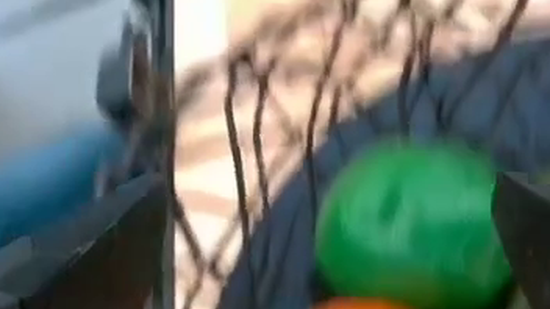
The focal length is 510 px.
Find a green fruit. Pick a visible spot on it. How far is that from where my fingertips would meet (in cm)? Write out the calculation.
Where the fingertips would meet: pixel (329, 191), depth ≈ 10.9 cm
Green fruit: pixel (413, 223), depth ≈ 17.0 cm
Ahead = object depth − fingertip depth = 17.0 − 10.9 = 6.1 cm
Right of the fingertips ≈ 3.4 cm
Down from the fingertips ≈ 2.1 cm
Straight-line distance = √(ahead² + right² + down²) = √(6.1² + 3.4² + 2.1²) = 7.3 cm
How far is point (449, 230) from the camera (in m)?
0.17
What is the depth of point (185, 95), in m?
0.35
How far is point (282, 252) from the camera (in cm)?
25.4
